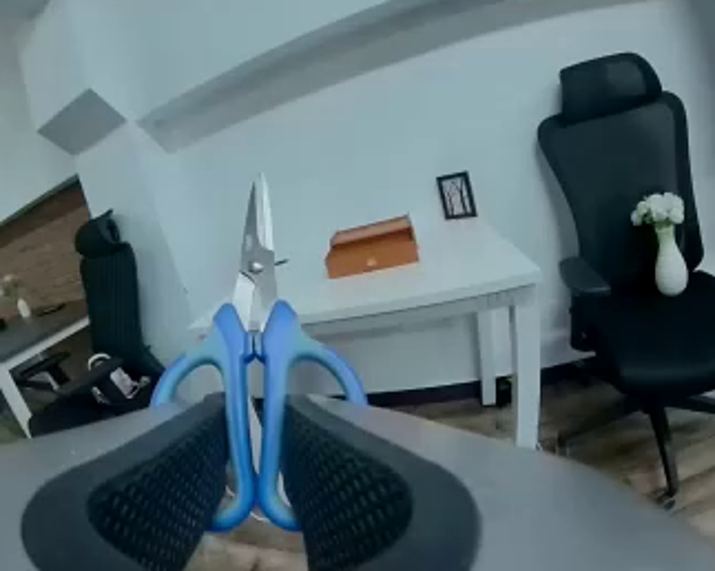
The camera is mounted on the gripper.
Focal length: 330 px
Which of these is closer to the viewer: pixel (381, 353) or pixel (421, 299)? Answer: Pixel (381, 353) and pixel (421, 299) differ in depth, and the closer of them is pixel (421, 299).
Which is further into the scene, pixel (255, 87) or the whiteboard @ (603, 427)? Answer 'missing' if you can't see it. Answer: missing
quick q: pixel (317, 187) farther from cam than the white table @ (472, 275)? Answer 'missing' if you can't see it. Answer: Yes
